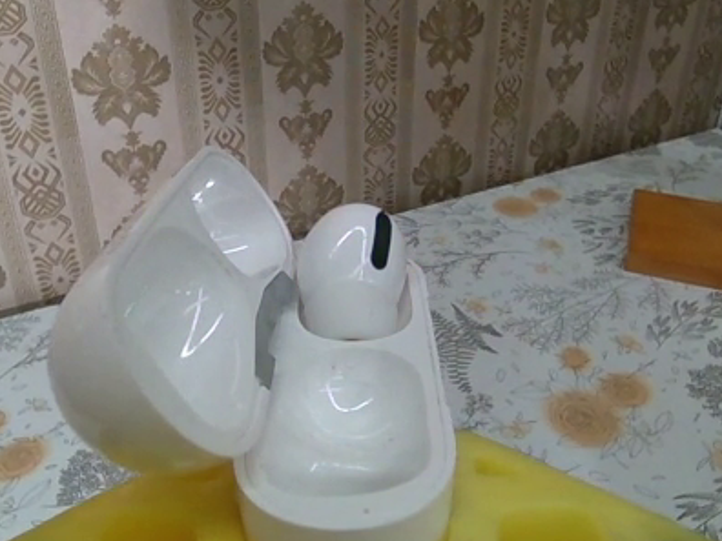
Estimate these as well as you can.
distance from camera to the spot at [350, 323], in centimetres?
8.6 centimetres

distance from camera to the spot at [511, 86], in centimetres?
67.1 centimetres

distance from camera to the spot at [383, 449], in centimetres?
6.6 centimetres

